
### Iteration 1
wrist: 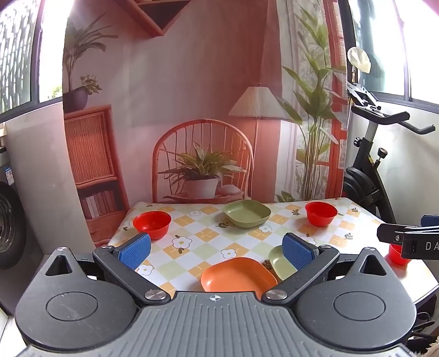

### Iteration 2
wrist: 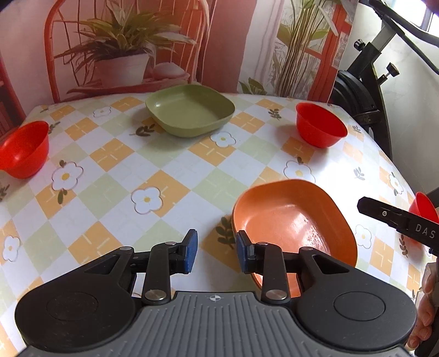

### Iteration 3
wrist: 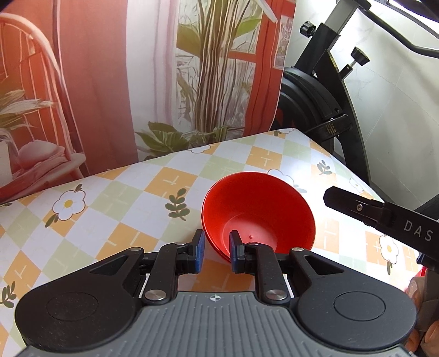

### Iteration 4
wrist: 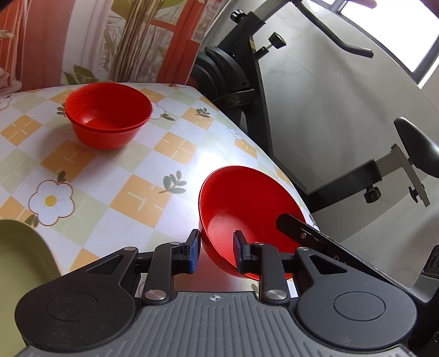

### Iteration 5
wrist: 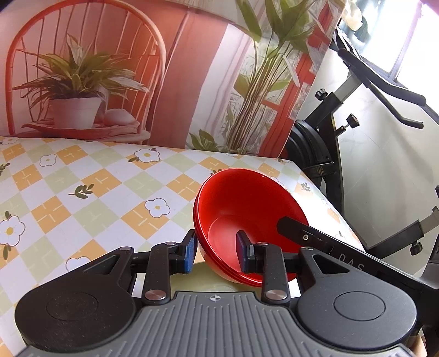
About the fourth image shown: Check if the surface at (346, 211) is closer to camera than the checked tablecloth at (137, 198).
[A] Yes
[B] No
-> [B] No
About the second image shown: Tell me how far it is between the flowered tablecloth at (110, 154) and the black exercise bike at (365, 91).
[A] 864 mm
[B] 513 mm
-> [A] 864 mm
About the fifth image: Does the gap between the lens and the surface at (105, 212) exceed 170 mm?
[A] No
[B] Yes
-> [B] Yes
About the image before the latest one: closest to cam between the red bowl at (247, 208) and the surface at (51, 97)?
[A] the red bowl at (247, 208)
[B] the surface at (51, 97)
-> [A] the red bowl at (247, 208)
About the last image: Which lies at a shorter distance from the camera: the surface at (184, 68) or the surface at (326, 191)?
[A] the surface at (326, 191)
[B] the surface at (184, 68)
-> [B] the surface at (184, 68)
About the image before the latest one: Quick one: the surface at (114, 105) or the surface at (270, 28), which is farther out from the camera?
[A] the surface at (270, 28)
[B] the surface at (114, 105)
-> [A] the surface at (270, 28)
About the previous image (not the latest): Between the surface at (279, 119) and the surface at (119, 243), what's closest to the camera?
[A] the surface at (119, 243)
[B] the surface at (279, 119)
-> [A] the surface at (119, 243)
